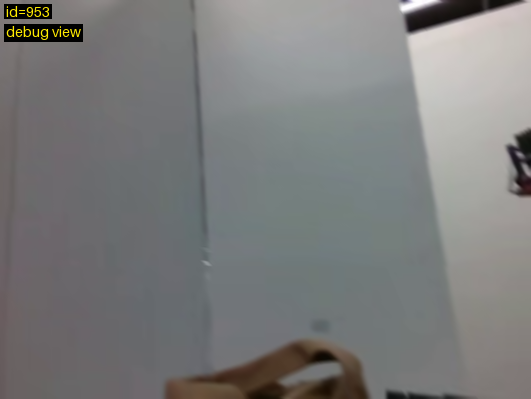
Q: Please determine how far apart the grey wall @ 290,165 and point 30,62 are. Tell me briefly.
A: Around 474 mm, point to point.
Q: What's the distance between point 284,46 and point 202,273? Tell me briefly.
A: Roughly 466 mm in a straight line.
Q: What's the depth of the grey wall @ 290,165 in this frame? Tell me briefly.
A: Around 945 mm.
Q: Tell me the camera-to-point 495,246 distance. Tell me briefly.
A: That's 2388 mm.
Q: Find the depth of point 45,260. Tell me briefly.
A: I'd say 606 mm.
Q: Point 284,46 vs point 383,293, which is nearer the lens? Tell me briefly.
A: Point 383,293 is nearer the lens.
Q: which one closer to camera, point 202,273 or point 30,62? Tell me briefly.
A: It looks like point 30,62 is nearer.
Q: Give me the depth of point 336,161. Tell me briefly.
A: I'd estimate 908 mm.
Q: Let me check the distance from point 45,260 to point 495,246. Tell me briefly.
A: I'd say 2245 mm.
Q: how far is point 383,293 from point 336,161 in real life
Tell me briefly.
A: About 245 mm apart.
